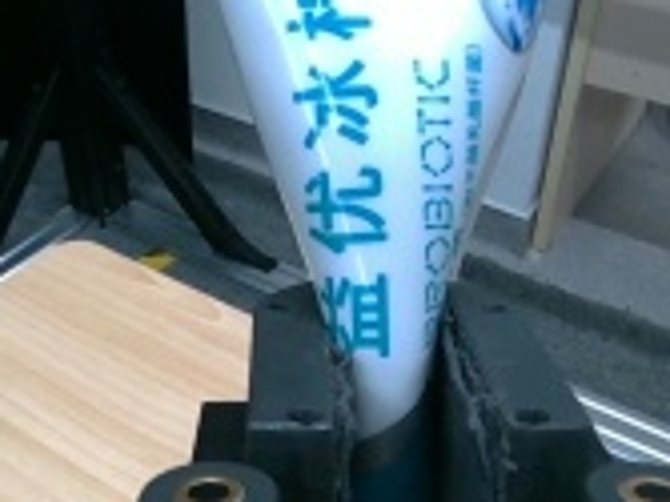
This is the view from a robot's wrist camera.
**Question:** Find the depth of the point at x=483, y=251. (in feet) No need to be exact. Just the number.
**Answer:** 5

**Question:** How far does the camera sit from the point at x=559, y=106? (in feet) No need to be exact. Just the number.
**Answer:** 5

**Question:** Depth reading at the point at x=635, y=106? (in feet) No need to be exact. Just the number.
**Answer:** 6

